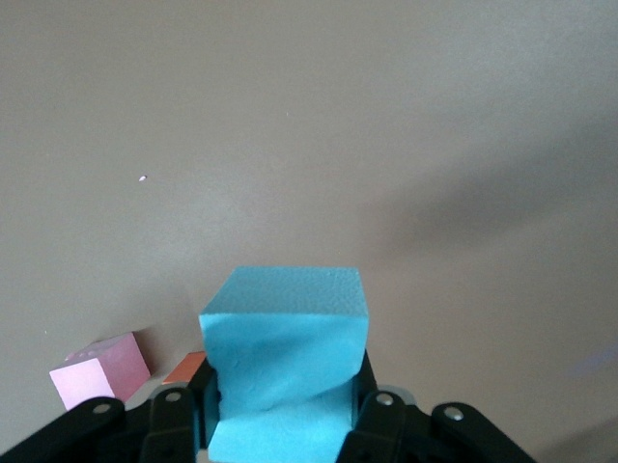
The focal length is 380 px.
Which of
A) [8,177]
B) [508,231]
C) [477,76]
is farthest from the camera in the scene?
[8,177]

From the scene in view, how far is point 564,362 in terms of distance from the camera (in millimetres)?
367

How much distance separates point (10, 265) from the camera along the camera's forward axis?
1.431ft

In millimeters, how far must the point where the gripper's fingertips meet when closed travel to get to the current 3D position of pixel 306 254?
223

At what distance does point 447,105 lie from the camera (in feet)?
1.11

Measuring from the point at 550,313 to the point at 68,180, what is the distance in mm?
518

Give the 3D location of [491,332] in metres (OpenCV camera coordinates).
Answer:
(0.180, 0.097, 0.372)

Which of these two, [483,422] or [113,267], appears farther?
[113,267]

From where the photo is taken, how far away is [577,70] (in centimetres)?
31.9

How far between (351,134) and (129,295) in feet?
0.99

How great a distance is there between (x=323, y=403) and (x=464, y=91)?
1.008 ft

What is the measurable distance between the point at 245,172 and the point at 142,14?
18.1cm

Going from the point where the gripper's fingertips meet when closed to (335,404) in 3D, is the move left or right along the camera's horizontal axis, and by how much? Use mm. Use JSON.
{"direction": "right", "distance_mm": 19}

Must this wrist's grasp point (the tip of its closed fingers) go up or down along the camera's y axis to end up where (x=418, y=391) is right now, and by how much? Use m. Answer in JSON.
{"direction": "down", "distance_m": 0.103}

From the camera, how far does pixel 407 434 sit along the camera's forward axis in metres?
0.10

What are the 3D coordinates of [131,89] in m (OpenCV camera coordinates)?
(-0.182, -0.148, 0.375)

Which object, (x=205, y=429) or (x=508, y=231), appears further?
(x=508, y=231)

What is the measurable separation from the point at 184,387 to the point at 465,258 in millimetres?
309

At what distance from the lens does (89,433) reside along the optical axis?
0.10 metres

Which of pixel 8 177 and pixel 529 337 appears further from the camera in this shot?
pixel 8 177

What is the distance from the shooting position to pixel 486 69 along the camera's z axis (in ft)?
1.08

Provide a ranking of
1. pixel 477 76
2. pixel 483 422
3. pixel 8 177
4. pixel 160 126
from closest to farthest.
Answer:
1. pixel 483 422
2. pixel 477 76
3. pixel 160 126
4. pixel 8 177

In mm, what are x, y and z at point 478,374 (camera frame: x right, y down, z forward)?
(171, 143, 382)

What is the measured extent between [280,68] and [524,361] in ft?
1.23

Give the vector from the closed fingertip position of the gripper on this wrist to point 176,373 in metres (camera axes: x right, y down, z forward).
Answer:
(-0.129, 0.080, 0.218)

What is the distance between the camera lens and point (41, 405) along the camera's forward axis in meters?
0.47

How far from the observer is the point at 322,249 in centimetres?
38.0
